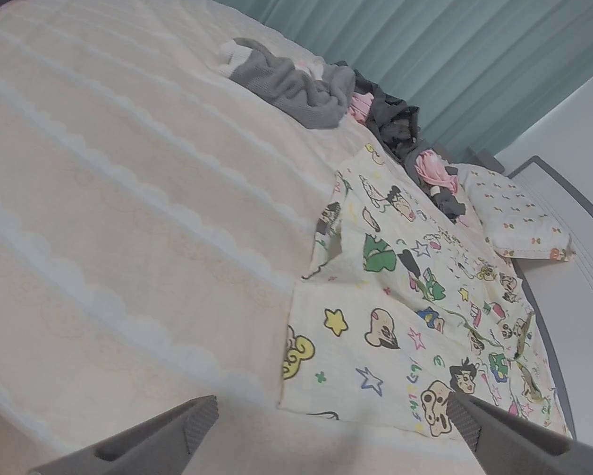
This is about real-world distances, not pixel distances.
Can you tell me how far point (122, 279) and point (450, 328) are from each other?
31.9 centimetres

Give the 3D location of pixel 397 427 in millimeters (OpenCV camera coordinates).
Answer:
(72, 138, 136)

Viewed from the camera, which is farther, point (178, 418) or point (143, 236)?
point (143, 236)

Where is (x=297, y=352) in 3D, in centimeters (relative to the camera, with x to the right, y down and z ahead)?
(-0.1, 7.1, 14.2)

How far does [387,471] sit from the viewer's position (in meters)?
0.113

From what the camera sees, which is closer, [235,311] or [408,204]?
[235,311]

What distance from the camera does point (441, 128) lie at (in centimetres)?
141.4

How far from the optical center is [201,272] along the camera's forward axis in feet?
0.488

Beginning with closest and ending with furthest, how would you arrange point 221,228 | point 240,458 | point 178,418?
point 178,418 → point 240,458 → point 221,228

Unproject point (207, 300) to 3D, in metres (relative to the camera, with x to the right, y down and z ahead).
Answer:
(-0.054, 0.036, 0.139)

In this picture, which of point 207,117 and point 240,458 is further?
point 207,117

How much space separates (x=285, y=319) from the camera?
15.5 centimetres

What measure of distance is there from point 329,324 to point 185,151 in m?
0.194

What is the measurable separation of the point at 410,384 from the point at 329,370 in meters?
0.082

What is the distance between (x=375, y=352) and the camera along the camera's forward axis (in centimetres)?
17.1

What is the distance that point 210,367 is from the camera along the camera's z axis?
0.382 feet

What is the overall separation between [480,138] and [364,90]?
134.2 cm

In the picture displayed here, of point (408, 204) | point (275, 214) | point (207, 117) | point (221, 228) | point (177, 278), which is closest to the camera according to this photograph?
point (177, 278)

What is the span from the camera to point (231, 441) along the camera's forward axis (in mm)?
97

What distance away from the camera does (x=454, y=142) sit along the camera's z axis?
1459 millimetres

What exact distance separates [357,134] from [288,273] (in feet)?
1.449

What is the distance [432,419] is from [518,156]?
1.730 metres

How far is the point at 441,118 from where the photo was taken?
136.7 centimetres
